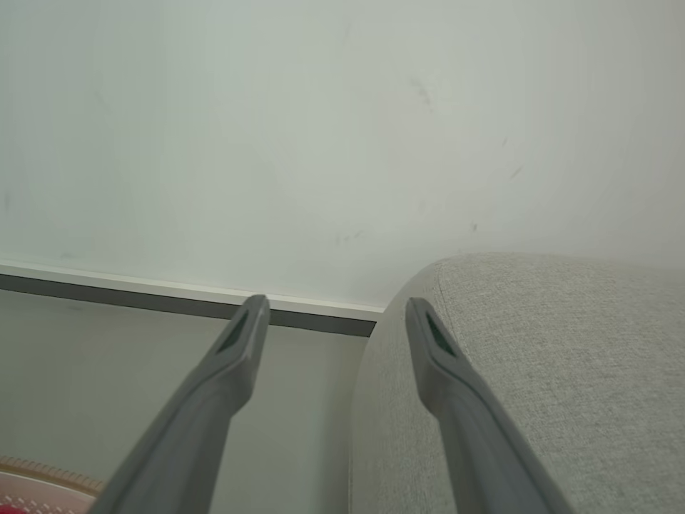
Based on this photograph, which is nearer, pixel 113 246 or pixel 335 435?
pixel 335 435

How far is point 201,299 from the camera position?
0.63 m

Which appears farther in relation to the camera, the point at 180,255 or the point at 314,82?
the point at 180,255

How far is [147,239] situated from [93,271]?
137 millimetres

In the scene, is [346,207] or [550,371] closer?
[550,371]

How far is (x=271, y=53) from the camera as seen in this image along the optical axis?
1.462ft

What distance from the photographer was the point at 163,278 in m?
0.63

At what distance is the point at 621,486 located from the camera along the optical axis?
5.25 inches

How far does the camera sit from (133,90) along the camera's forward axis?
0.47m

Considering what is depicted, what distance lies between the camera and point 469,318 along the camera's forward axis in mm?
236

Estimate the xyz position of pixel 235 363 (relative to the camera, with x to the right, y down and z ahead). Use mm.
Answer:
(-25, 25, 81)

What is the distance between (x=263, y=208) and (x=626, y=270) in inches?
17.89

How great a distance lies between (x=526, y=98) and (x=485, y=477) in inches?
20.24

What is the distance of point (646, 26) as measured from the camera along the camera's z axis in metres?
0.41

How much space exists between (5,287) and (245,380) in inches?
32.24

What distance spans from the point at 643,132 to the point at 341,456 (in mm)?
605

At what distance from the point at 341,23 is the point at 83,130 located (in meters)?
0.38

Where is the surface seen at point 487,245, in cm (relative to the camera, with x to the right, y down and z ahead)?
(23.4, -1.8, 56.9)

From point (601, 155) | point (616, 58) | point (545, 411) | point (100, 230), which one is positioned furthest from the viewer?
point (100, 230)

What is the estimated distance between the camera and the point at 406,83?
1.500 feet

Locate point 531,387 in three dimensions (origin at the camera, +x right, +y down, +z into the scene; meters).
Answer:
(0.100, 0.070, 0.180)

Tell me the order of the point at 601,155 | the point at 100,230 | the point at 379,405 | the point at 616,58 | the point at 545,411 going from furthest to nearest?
1. the point at 100,230
2. the point at 601,155
3. the point at 616,58
4. the point at 379,405
5. the point at 545,411

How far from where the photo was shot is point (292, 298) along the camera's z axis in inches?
25.08
